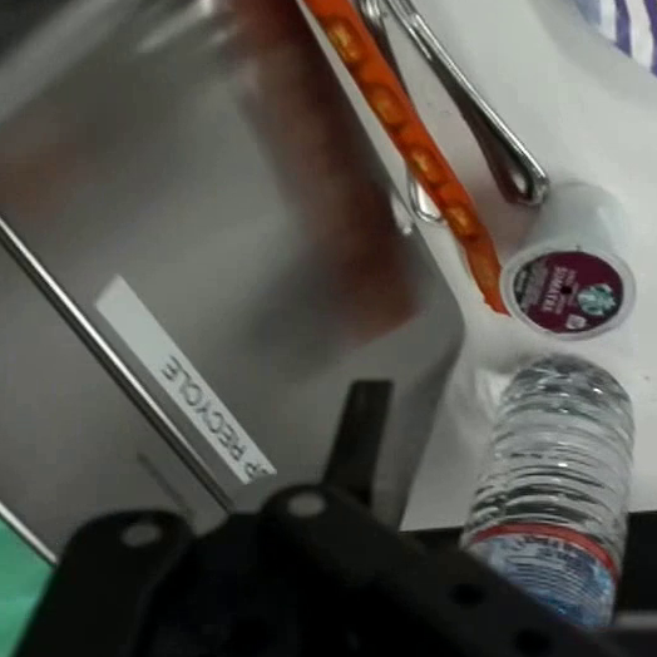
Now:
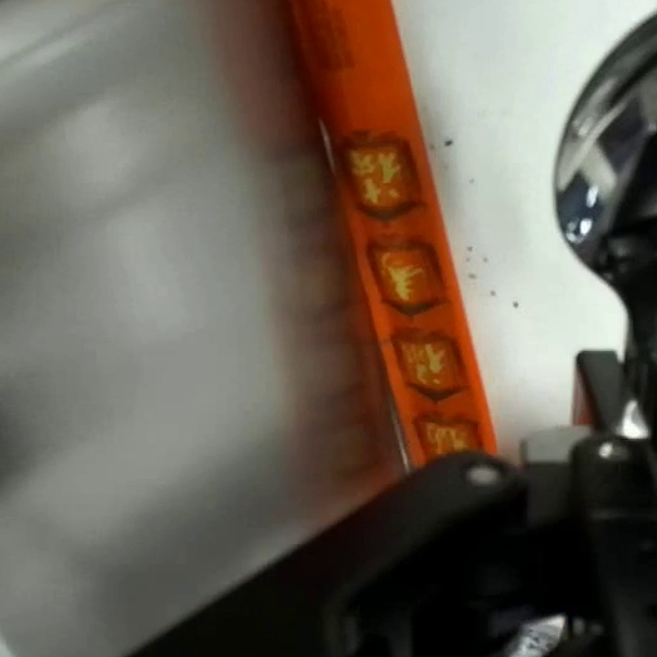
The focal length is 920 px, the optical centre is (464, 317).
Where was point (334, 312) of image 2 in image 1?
[312, 121]
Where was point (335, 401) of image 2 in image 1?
[323, 181]
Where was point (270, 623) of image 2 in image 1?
on the gripper
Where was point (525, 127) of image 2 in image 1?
out of view
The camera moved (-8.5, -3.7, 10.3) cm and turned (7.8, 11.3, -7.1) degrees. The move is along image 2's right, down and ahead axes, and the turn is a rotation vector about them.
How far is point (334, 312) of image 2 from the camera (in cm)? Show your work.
Match in image 1: (312, 121)
Lens distortion: small
With the camera's turn undone = (312, 121) rotated by (-7.8, -11.3, 7.1) degrees = (141, 213)
Shift in x = 141 - 334 = -193 px
Pixels from centre = 141 - 464 = -323 px
Depth = (focal length * move right - pixels from centre * move ahead) / shift = (920 * (-8.5) - (-323) * 10.3) / (-193) = (-7820 - (-3326.9)) / (-193) = -4493.1 / (-193) = 23.3 cm
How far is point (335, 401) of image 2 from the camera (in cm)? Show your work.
Match in image 1: (323, 181)
Lens distortion: small
With the camera's turn undone = (323, 181) rotated by (-7.8, -11.3, 7.1) degrees = (143, 275)
Shift in x = 143 - 335 = -192 px
Pixels from centre = 143 - 464 = -321 px
Depth = (focal length * move right - pixels from centre * move ahead) / shift = (920 * (-8.5) - (-321) * 10.3) / (-192) = (-7820 - (-3306.3)) / (-192) = -4513.7 / (-192) = 23.5 cm
